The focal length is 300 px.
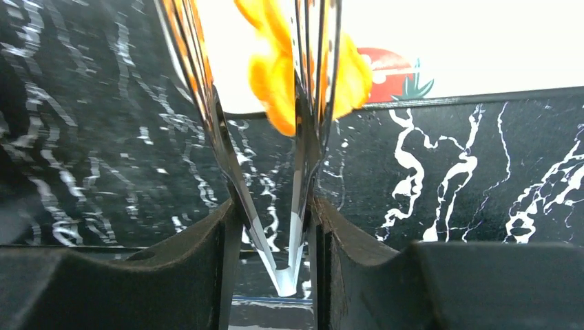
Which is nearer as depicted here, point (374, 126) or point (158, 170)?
point (374, 126)

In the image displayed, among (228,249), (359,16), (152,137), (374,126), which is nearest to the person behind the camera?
(228,249)

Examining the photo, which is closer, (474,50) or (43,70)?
(474,50)

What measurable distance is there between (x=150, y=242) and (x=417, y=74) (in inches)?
11.68

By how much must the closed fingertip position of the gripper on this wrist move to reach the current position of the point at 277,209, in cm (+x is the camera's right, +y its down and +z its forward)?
(-0.6, 2.1, 12.6)

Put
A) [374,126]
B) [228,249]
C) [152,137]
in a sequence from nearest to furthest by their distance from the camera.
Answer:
[228,249], [374,126], [152,137]

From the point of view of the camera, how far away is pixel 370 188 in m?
0.26

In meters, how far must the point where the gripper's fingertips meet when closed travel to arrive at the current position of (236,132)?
0.11

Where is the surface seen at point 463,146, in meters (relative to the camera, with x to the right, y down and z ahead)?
(0.131, -0.016, 0.228)

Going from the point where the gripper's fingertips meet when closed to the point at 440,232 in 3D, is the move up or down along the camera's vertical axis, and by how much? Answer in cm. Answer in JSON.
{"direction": "down", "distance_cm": 4.2}

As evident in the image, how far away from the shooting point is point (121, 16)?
0.663 ft

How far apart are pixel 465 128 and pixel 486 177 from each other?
5.1cm

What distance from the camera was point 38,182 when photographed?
0.936ft

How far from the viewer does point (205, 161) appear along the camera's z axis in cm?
25.6

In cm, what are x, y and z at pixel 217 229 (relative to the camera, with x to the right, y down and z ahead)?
(-2.5, 2.1, 9.9)

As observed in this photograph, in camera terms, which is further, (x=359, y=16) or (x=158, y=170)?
(x=158, y=170)

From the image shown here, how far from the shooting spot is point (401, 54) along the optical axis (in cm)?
19.6

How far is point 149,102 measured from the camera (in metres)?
0.23

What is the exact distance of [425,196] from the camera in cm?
25.4

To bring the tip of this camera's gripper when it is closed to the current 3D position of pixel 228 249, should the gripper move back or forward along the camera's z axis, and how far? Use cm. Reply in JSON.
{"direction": "back", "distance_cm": 3.4}

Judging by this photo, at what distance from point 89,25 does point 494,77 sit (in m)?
0.28

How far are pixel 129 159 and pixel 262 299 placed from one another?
0.689 ft

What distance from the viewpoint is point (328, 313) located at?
0.321 feet

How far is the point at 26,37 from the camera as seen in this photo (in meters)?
0.21

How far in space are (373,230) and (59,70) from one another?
29.2cm

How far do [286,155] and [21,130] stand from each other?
23.1 centimetres

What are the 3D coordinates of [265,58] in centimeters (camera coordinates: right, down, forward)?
(-1.7, -6.9, 18.6)
